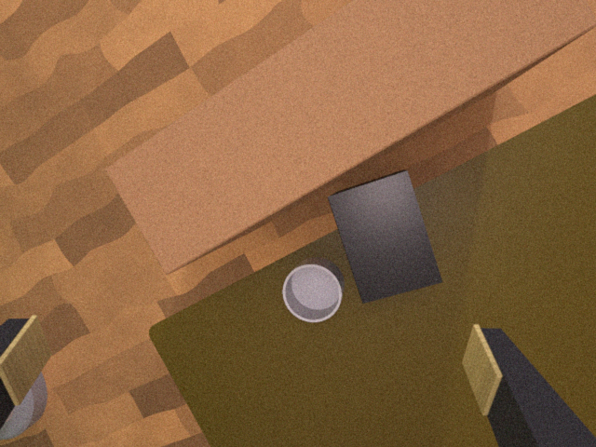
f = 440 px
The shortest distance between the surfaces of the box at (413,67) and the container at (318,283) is 0.042 m.
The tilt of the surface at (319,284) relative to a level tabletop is 0 degrees.
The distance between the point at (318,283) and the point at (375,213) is 0.096 m.
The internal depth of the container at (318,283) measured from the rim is 0.024 m.
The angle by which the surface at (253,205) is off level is 0 degrees.
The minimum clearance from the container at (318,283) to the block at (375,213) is 0.016 m.
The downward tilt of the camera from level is 77 degrees.
